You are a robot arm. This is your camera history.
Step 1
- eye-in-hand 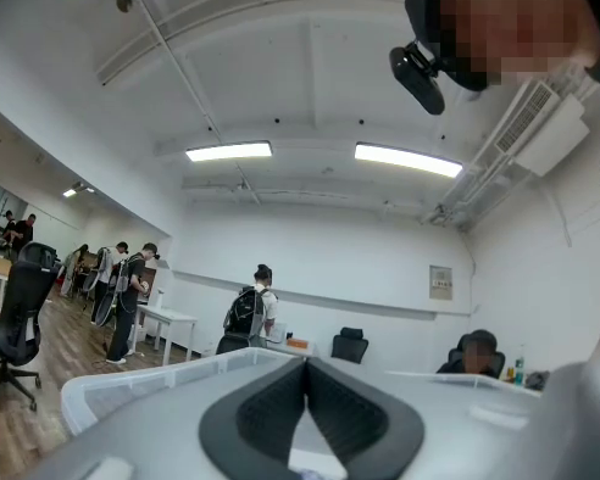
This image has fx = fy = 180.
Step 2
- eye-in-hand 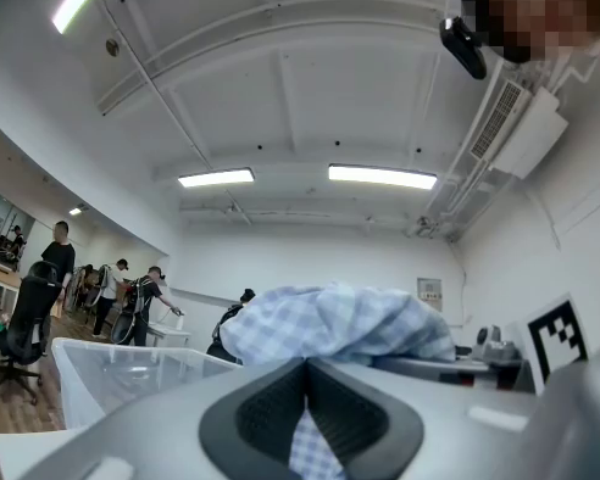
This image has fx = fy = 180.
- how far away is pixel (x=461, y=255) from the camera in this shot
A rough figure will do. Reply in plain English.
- Pixel (x=461, y=255) has a depth from the camera of 8 feet.
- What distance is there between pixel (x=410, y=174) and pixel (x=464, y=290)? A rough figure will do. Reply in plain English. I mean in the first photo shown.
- Taking depth into account, pixel (x=410, y=174) and pixel (x=464, y=290) are 7 feet apart.
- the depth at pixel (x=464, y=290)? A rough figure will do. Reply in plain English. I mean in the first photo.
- The camera is separated from pixel (x=464, y=290) by 8 feet.
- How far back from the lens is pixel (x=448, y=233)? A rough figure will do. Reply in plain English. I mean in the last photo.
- The range from the camera to pixel (x=448, y=233) is 9 feet.
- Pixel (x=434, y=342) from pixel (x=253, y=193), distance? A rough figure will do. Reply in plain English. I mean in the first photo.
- Taking depth into account, pixel (x=434, y=342) and pixel (x=253, y=193) are 12 feet apart.
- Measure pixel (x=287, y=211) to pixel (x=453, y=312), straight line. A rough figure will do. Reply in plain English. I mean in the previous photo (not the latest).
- distance from pixel (x=287, y=211) to pixel (x=453, y=312) is roughly 11 feet
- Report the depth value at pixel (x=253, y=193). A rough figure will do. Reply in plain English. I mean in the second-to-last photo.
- Pixel (x=253, y=193) is at a depth of 10 feet.
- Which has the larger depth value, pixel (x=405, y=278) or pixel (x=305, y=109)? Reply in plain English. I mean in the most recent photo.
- Between pixel (x=405, y=278) and pixel (x=305, y=109), the one lying at greater depth is pixel (x=405, y=278).
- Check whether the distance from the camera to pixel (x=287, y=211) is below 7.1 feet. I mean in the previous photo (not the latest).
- no
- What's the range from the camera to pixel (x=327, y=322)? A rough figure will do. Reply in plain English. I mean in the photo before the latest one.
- Pixel (x=327, y=322) is at a depth of 8 feet.
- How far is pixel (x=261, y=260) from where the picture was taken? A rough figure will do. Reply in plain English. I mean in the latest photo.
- Pixel (x=261, y=260) has a depth from the camera of 10 feet.
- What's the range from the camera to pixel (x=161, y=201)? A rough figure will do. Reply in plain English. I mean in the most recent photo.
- In camera coordinates, pixel (x=161, y=201) has a depth of 10 feet.
